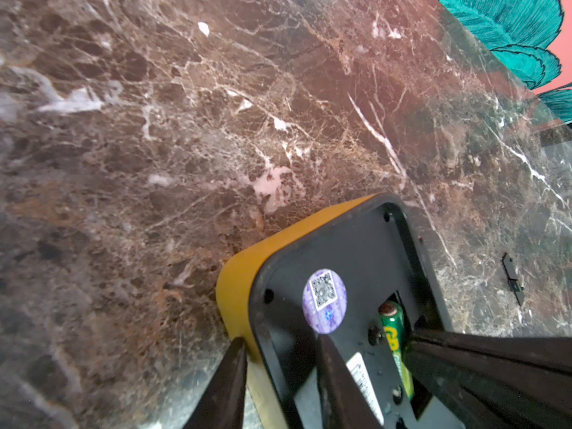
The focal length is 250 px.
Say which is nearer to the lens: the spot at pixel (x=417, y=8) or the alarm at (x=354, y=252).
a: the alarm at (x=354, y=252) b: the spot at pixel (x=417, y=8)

a

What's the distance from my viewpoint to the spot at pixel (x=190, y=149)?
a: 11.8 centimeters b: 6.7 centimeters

a

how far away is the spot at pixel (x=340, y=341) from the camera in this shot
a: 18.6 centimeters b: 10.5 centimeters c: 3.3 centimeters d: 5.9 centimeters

b

